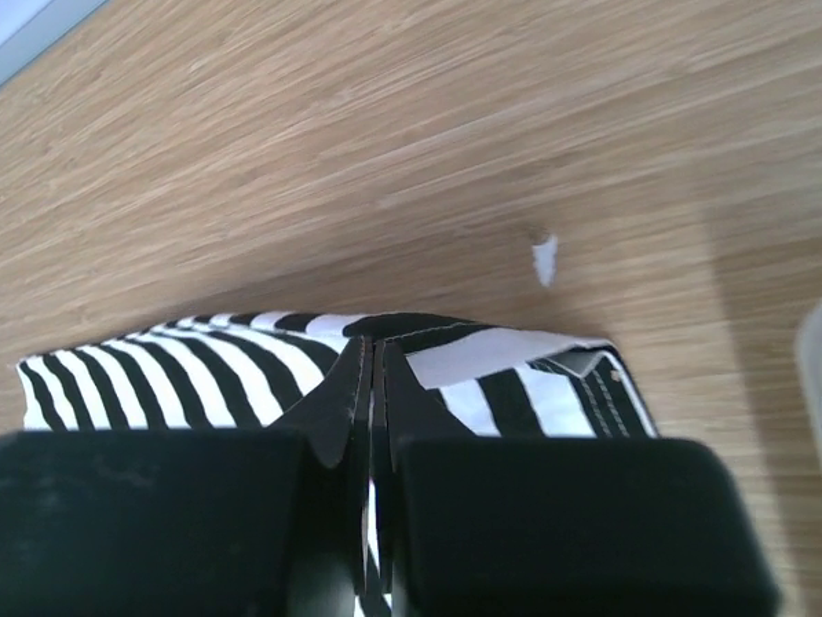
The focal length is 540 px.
<question>If the right half of the photo were blacked out, could you still see the small white scrap at (544, 248)? Return JSON.</question>
<answer>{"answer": "no"}</answer>
<question>If the camera pans right, will the small white scrap at (544, 248) drift toward the middle of the frame? Return JSON.</question>
<answer>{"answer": "yes"}</answer>
